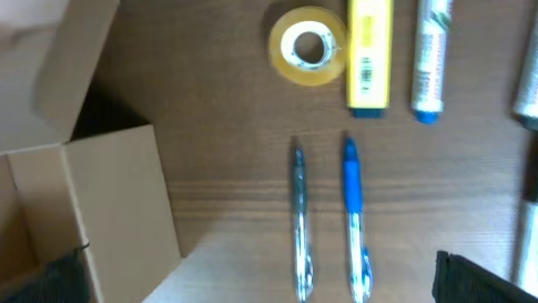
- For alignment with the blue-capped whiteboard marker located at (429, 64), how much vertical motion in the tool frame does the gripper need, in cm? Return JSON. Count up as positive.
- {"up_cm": 1.8}
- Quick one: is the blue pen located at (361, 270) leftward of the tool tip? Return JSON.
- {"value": false}
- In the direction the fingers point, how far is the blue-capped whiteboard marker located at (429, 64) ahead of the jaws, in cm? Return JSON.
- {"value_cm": 16.4}
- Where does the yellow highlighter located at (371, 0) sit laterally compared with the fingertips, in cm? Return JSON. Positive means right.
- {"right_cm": 6.9}
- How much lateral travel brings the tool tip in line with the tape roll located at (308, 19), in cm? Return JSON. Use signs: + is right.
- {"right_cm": 2.9}
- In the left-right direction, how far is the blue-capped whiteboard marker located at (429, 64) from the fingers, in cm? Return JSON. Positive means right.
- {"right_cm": 10.7}
